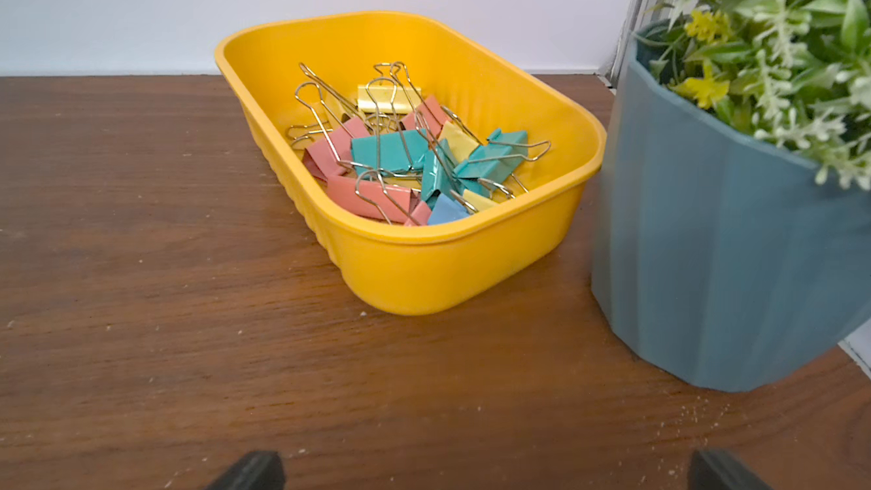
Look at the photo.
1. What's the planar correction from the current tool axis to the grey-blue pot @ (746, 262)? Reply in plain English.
Needs 9.8 cm right and 0.8 cm up to point at the grey-blue pot @ (746, 262).
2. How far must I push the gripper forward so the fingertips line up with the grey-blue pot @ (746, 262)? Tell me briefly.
Estimated 7.1 cm.
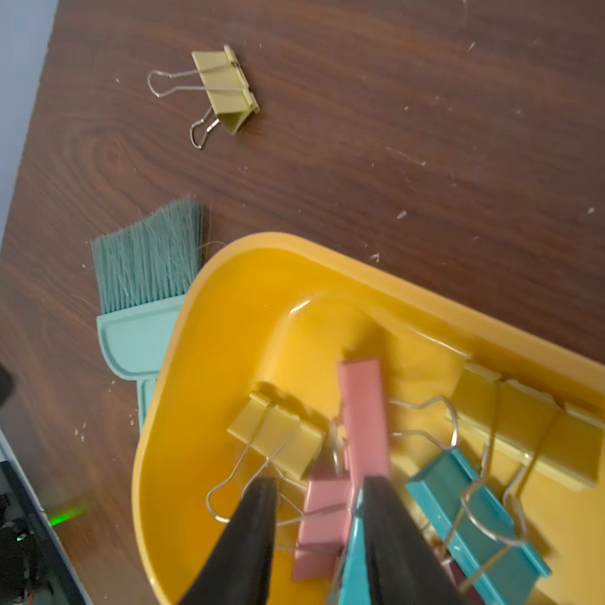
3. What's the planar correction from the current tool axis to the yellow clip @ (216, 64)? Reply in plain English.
Needs 6.0 cm left and 12.1 cm up to point at the yellow clip @ (216, 64).
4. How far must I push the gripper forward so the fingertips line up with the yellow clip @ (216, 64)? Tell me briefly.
Estimated 21.1 cm.
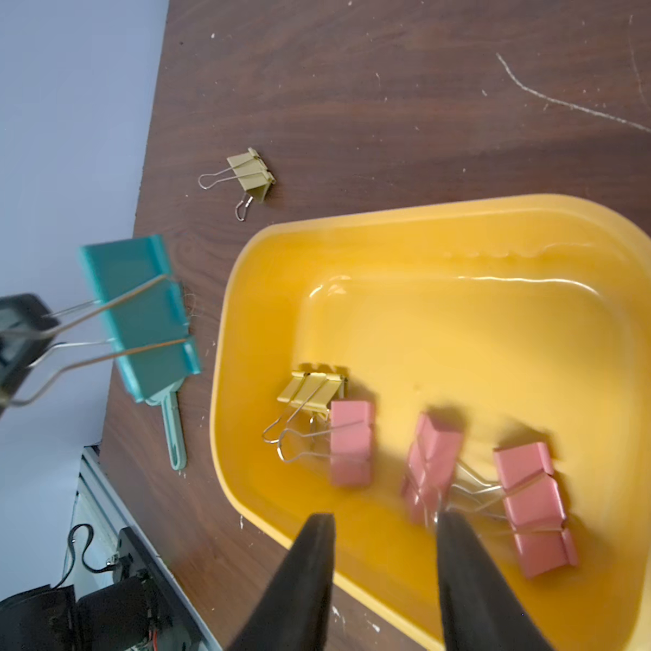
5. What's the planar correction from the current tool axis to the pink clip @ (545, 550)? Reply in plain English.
Needs 8.1 cm right and 7.1 cm down to point at the pink clip @ (545, 550).
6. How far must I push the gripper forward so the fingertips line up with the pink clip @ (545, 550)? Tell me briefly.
Estimated 4.5 cm.
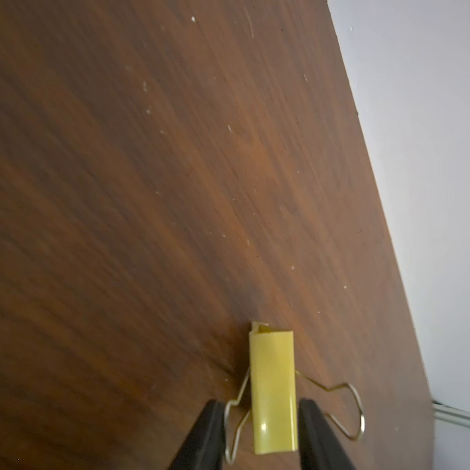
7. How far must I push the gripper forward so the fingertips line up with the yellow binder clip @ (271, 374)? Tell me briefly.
Estimated 1.9 cm.
